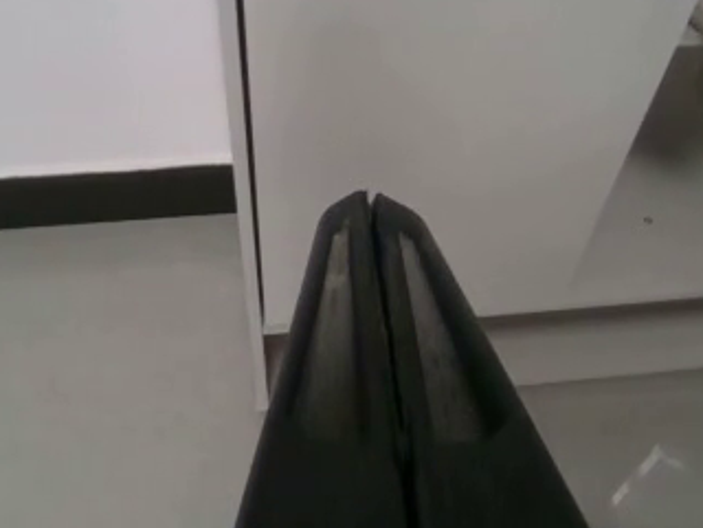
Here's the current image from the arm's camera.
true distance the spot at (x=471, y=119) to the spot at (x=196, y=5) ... 34.4 centimeters
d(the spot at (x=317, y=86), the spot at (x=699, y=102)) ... 58.8 centimeters
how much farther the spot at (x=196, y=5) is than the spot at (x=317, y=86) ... 25.1 centimeters
